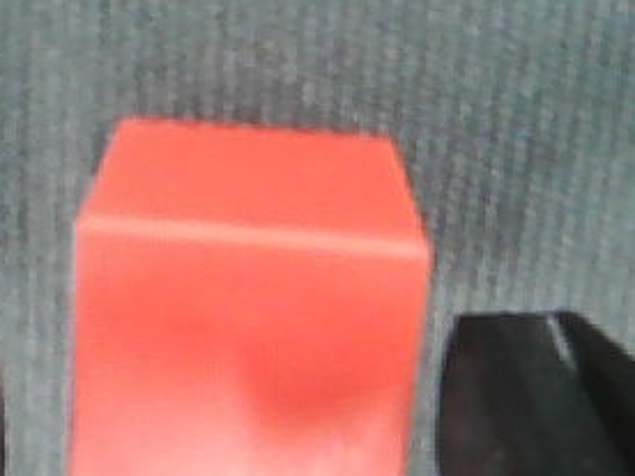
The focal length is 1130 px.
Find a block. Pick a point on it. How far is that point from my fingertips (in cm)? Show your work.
Where the fingertips would meet: at (206, 361), depth ≈ 12.0 cm
Block: at (249, 364), depth ≈ 10.5 cm
Ahead = object depth - fingertip depth = 10.5 - 12.0 = -1.5 cm
Right of the fingertips ≈ 0.4 cm
Down from the fingertips ≈ -0.3 cm
Straight-line distance = √(ahead² + right² + down²) = √((-1.5)² + 0.4² + (-0.3)²) = 1.6 cm
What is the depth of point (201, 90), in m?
0.134
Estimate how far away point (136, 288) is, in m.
0.104
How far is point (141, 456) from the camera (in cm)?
10.8
